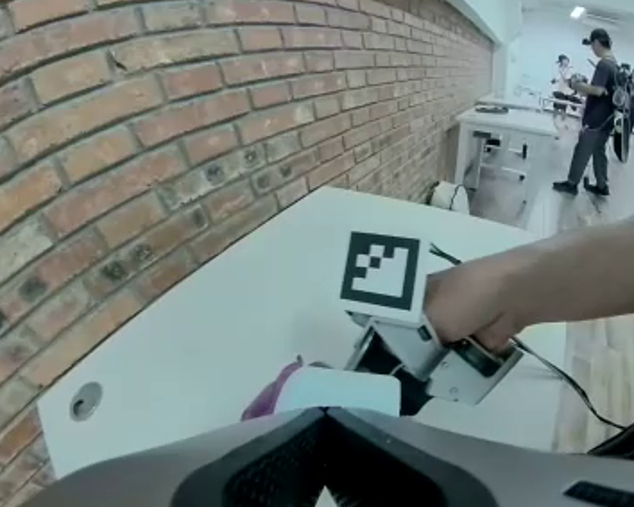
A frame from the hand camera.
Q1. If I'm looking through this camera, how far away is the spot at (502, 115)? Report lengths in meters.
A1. 1.592 meters

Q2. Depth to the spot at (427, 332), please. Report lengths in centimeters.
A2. 16.8 centimeters

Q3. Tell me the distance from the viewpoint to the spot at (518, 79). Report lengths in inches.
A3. 114.0 inches

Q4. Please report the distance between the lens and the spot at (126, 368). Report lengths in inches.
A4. 13.3 inches

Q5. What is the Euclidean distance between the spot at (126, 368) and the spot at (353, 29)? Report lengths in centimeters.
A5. 99.9 centimeters

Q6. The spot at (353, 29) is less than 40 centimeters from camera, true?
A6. nope

